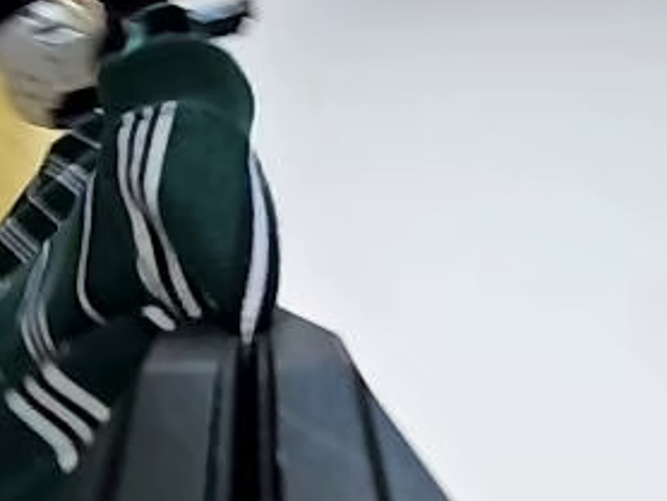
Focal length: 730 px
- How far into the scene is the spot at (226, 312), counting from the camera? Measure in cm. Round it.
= 9
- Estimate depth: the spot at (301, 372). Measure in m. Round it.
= 0.08
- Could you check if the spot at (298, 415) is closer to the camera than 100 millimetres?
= Yes
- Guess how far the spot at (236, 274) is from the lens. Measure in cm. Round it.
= 10
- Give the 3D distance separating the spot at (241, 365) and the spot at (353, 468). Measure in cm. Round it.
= 2
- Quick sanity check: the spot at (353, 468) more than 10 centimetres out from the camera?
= No
